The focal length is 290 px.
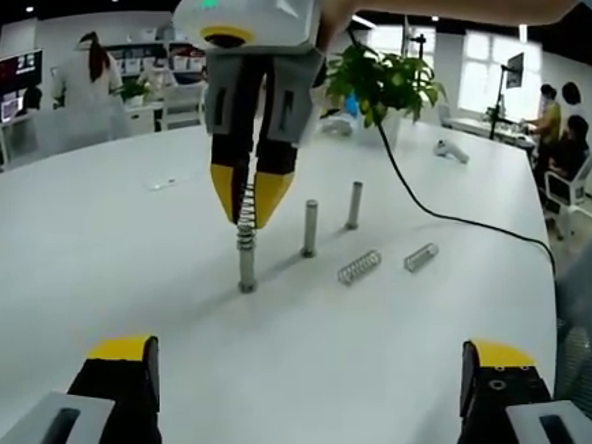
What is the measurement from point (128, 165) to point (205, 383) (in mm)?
574

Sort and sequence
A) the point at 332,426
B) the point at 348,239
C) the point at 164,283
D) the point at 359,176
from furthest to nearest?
1. the point at 359,176
2. the point at 348,239
3. the point at 164,283
4. the point at 332,426

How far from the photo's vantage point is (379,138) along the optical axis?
83.4cm

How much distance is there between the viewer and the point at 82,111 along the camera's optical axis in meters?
0.846

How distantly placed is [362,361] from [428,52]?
603.2 centimetres

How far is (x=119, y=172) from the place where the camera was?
0.528 metres

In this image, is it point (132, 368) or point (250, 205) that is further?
point (250, 205)

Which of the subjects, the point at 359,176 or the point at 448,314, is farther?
the point at 359,176

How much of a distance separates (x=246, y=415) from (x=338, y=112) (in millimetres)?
1390

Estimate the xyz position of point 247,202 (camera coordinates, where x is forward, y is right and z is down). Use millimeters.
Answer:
(214, -37, -14)

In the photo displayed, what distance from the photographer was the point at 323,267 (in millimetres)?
280

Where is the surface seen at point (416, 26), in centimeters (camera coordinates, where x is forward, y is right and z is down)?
(441.7, 237.0, -390.4)

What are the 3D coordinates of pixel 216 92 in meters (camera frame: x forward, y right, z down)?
(0.183, -0.058, -0.091)

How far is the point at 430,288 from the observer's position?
0.248m

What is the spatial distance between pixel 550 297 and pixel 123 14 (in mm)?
6274

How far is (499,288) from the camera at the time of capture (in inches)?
9.46

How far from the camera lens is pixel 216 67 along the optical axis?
0.176 metres

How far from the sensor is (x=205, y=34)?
120 millimetres

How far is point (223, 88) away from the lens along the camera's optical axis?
18.1 cm

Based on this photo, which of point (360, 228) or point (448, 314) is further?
point (360, 228)

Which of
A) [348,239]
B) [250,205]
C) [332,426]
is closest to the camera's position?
[332,426]

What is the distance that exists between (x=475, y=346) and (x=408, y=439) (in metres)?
0.083

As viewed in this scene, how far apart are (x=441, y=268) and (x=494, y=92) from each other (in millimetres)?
5407
